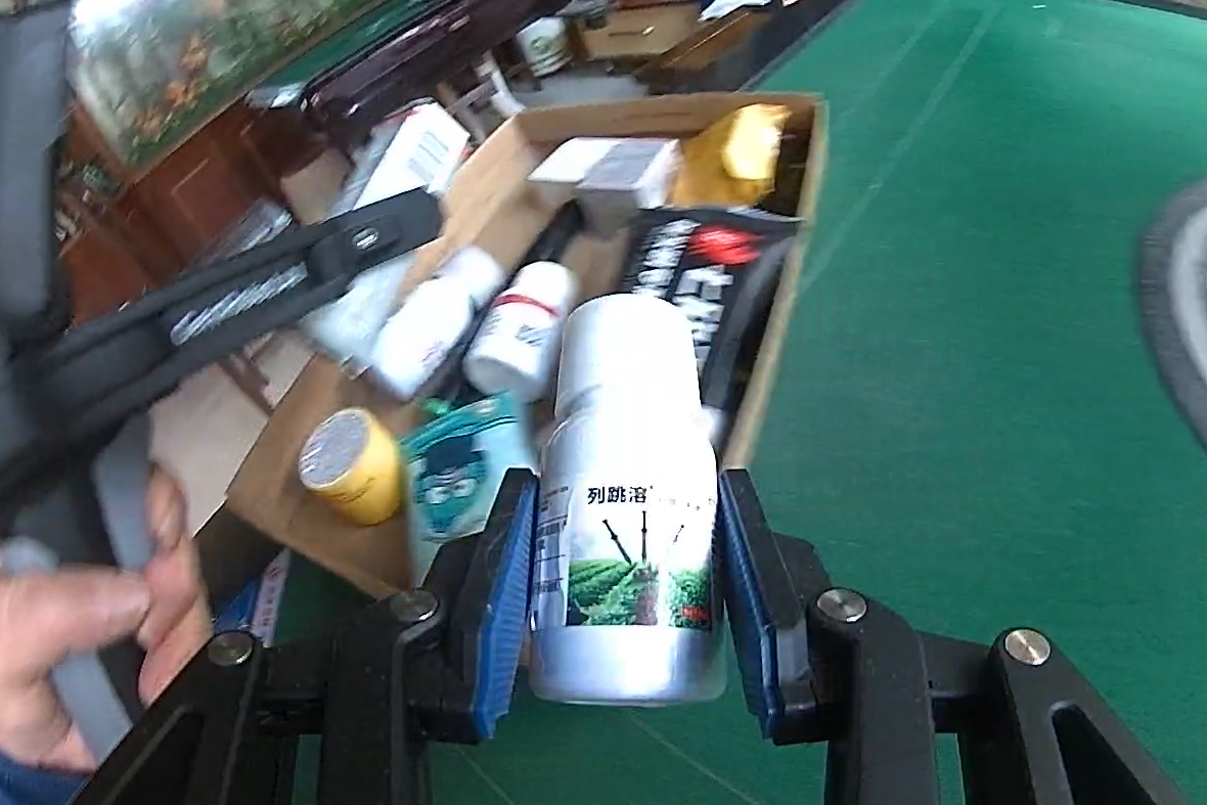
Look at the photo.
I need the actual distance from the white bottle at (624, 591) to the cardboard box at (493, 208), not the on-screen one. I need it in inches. Just about 12.6 in.
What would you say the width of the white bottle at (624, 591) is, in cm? Best guess: 2.9 cm.
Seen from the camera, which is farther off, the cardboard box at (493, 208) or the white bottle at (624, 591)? the cardboard box
